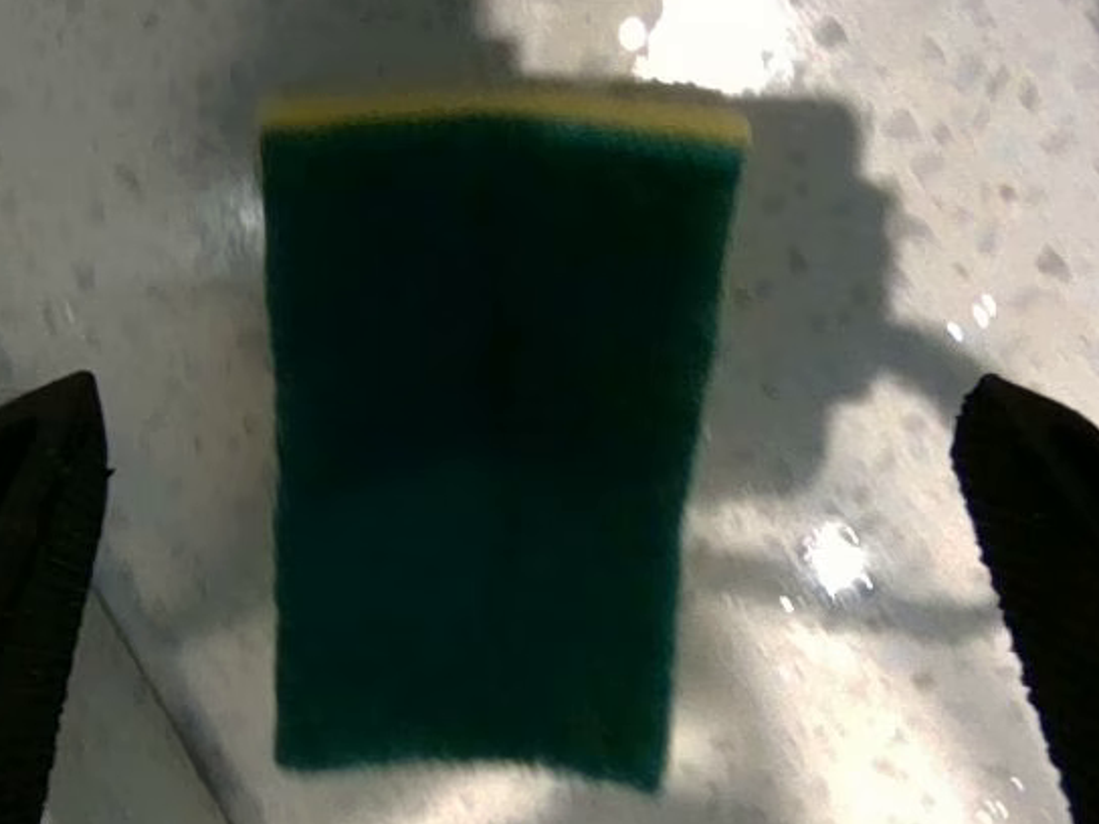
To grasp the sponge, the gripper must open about 0.056 m.
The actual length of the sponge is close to 0.095 m.
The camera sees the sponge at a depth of 0.166 m.
